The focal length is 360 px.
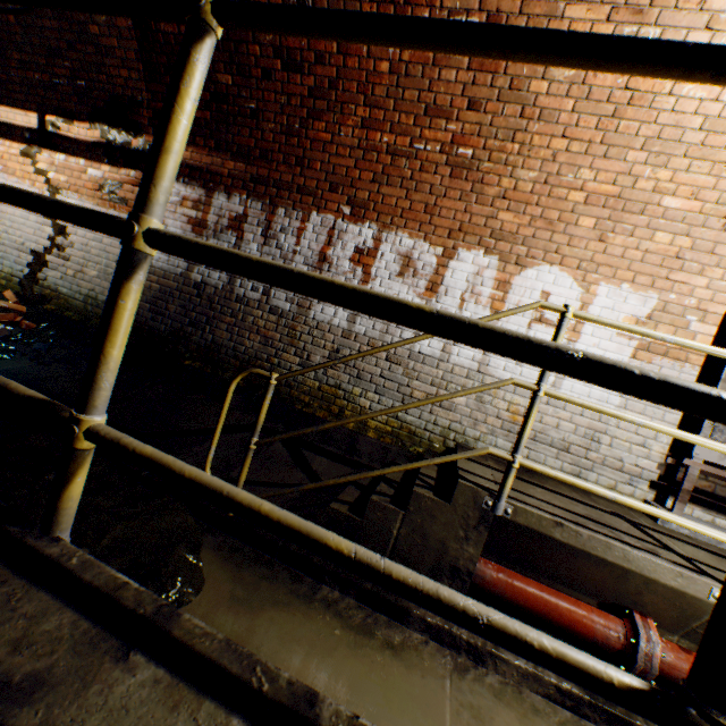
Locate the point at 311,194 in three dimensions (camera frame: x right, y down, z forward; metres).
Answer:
(-0.58, -1.89, 4.08)

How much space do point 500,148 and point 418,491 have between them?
313cm

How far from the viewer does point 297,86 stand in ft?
12.3

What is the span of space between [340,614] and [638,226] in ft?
12.8

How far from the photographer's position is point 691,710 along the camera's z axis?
536 mm

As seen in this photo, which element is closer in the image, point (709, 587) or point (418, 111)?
point (709, 587)

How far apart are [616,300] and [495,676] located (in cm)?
313

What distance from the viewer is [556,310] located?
2.21 m

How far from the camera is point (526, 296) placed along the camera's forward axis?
139 inches

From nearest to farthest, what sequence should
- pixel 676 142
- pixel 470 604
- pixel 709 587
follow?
pixel 470 604
pixel 709 587
pixel 676 142

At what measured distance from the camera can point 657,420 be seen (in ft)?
10.7

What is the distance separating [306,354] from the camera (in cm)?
412

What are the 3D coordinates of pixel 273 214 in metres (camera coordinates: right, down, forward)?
(-1.04, -1.72, 4.23)

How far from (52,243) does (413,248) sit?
5.04m

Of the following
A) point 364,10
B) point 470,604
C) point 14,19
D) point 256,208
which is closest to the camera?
point 470,604

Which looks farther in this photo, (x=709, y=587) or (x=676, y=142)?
(x=676, y=142)

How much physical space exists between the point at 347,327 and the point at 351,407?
34.9 inches

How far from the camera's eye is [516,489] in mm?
2596

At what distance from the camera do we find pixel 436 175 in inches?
143

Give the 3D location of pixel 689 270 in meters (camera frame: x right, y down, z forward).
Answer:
(2.85, -0.81, 3.17)

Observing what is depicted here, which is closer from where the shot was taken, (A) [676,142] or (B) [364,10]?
(A) [676,142]

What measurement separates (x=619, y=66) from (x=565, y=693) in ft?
9.59

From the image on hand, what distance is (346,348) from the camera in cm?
401
